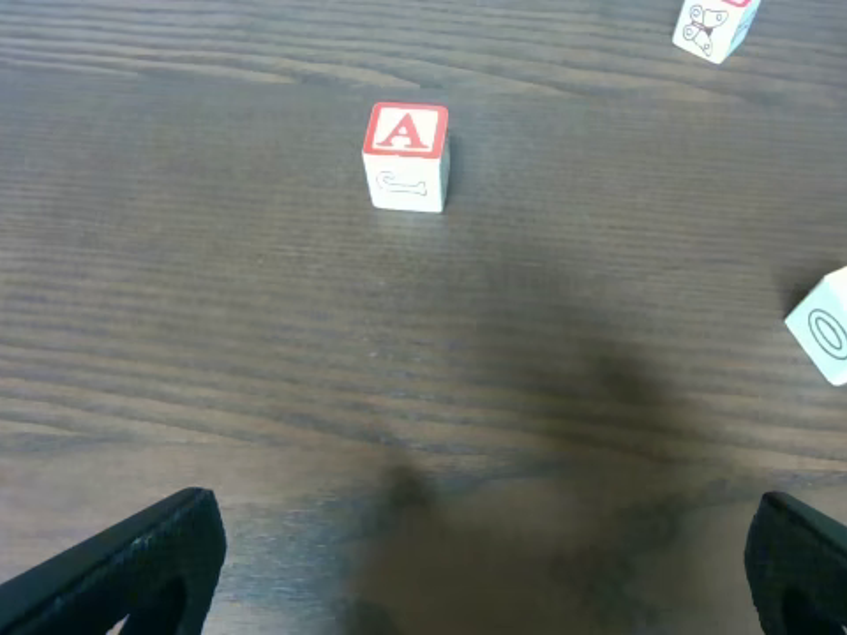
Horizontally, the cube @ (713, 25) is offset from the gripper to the right.
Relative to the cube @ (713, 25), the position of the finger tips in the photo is lower.
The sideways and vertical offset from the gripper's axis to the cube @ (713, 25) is 12 cm right and 8 cm up.
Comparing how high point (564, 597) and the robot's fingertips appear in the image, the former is lower.
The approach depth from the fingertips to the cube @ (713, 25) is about 25 cm.
